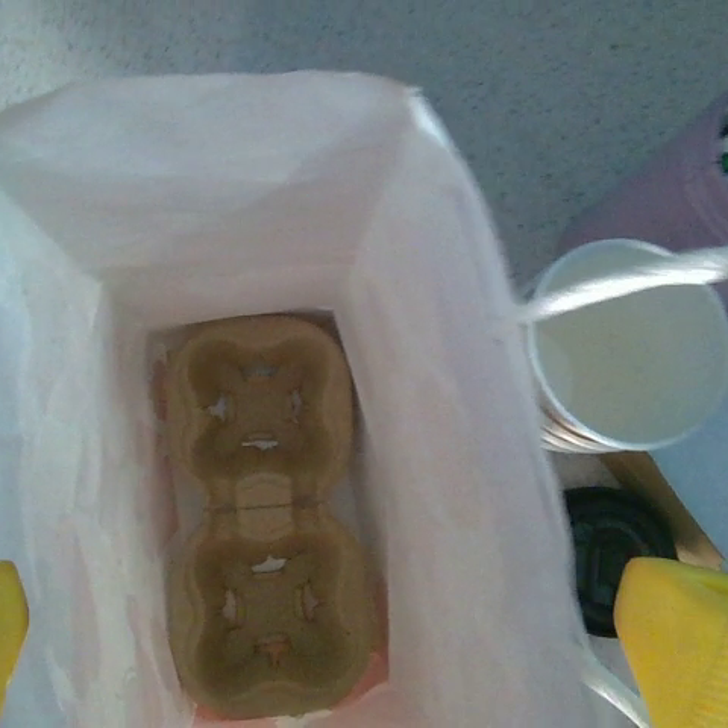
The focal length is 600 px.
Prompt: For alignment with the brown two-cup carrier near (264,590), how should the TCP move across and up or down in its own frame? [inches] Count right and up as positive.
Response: [-1.2, -7.9]

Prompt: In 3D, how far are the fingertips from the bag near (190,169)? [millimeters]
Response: 120

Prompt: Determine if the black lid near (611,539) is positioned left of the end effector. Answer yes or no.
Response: no

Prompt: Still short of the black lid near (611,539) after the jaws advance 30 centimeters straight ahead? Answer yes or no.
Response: no

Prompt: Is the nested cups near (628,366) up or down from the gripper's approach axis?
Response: down

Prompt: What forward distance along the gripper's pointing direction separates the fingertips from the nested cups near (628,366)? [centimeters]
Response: 16.7

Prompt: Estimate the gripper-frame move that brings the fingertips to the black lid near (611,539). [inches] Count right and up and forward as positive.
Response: [7.0, -6.9, 8.1]

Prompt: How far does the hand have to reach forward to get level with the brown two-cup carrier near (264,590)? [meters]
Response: 0.189

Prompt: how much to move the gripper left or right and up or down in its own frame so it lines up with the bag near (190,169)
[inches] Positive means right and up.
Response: [-1.4, 1.9]

